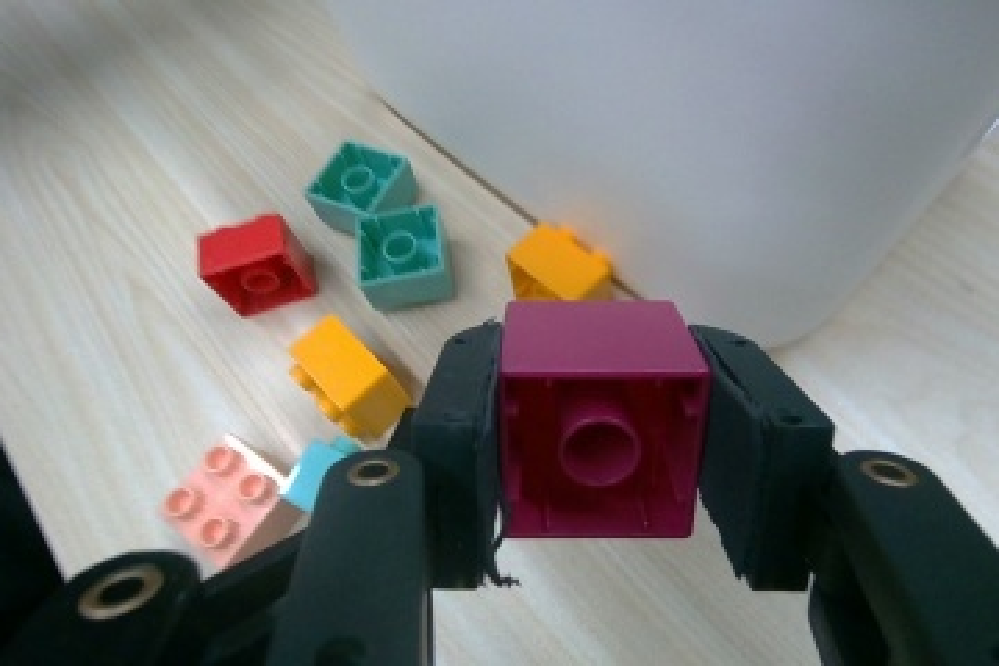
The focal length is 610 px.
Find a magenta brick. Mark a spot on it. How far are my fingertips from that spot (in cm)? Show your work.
Where the fingertips would meet: at (590, 367), depth ~ 11.2 cm
Magenta brick: at (603, 367), depth ~ 8.7 cm
Ahead = object depth - fingertip depth = 8.7 - 11.2 = -2.5 cm
Right of the fingertips ~ 0.0 cm
Down from the fingertips ~ -0.1 cm
Distance = sqrt(ahead**2 + right**2 + down**2) = sqrt((-2.5)**2 + 0.0**2 + (-0.1)**2) = 2.5 cm
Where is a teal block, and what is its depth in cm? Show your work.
Pixel: (362, 187)
Opposite edges: (313, 205), (405, 161)
Size in pixels = sqrt((405 - 313)**2 + (205 - 161)**2) = 102 px
Physical size ~ 4.1 cm
Distance = focal length * physical size / size in pixels = 610 * 4.1 / 102 = 24.5 cm
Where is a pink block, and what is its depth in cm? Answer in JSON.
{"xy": [226, 509], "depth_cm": 18.6}
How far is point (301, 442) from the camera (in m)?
0.214
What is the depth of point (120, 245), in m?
0.264
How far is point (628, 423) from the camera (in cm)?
8.9
